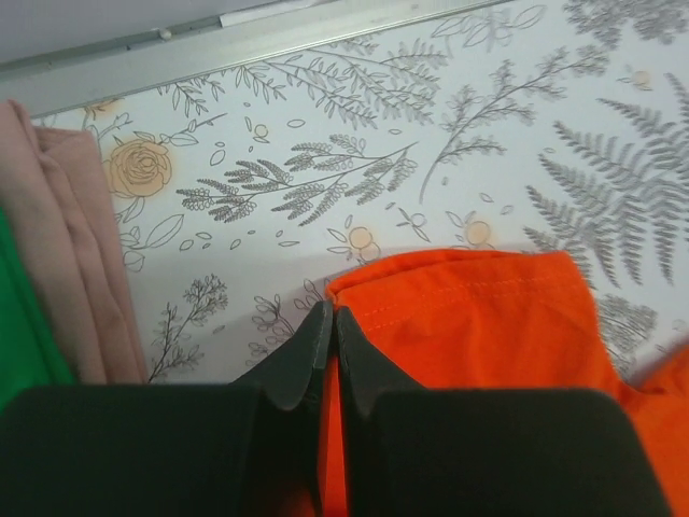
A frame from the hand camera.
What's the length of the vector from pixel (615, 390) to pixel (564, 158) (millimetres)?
115mm.
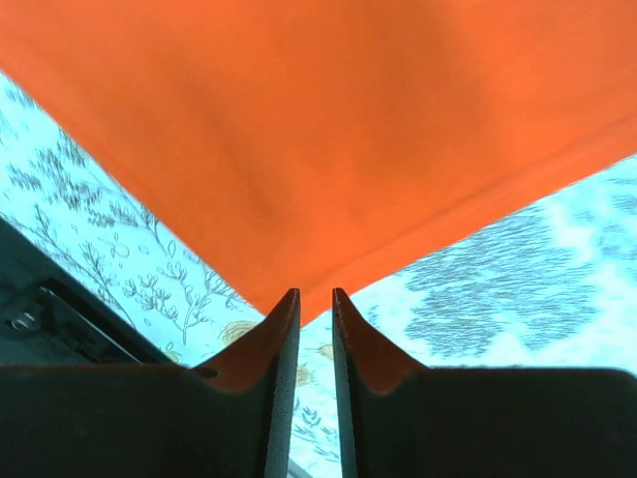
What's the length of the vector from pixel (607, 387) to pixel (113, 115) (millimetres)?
205mm.
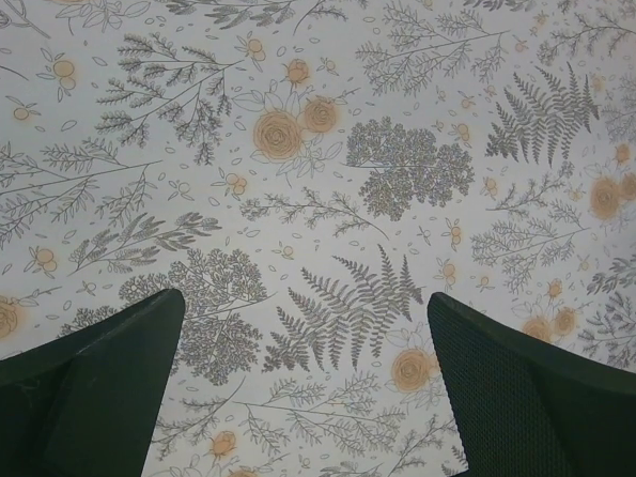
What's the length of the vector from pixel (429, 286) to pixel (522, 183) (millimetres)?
145mm.
